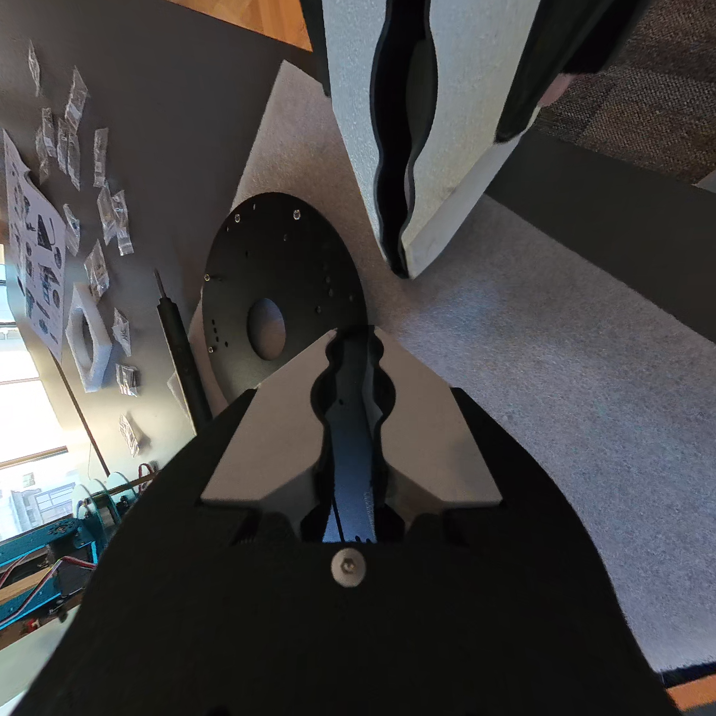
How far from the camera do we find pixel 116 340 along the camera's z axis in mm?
393

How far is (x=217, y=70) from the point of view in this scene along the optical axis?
0.691 ft

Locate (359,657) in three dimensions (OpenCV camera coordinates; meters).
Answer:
(0.000, 0.041, 0.041)

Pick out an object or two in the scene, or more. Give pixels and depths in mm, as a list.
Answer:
- dark tabletop [155,116]: 267 mm
- white foam sheet [542,387]: 117 mm
- printed parts sheet [35,248]: 537 mm

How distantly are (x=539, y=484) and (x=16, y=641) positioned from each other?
5.200 metres

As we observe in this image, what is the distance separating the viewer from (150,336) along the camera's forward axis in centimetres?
33.0

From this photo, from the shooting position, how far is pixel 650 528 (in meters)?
0.103

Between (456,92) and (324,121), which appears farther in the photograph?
(324,121)

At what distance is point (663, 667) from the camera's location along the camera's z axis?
105 millimetres

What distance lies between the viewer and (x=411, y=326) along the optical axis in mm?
146

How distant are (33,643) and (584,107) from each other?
5.731 m

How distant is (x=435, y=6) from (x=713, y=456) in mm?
146

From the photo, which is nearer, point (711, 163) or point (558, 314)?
point (558, 314)

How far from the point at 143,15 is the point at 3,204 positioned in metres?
0.793

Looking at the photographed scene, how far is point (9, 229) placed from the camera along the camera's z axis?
2.327ft

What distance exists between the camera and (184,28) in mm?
227

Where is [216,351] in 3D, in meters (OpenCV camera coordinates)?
(-0.110, -0.005, 0.234)

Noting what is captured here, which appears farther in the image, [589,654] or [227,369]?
[227,369]
